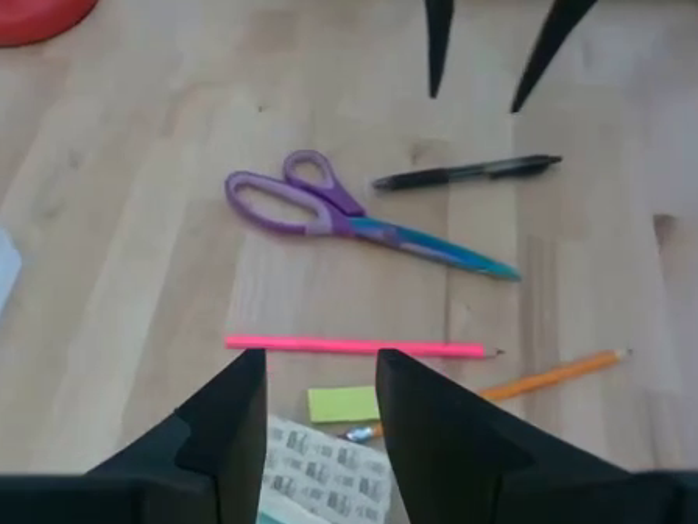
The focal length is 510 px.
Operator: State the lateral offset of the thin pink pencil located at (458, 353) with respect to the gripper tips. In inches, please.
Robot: 3.9 inches to the right
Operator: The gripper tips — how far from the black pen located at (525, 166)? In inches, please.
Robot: Roughly 12.9 inches
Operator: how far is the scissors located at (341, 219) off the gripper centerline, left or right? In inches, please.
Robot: 1.3 inches to the right
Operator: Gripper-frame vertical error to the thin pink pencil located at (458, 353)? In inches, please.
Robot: 3.5 inches down
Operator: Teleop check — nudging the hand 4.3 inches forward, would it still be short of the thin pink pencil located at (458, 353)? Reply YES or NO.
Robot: YES
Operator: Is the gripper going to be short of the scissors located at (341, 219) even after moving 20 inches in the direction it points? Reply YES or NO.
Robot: NO
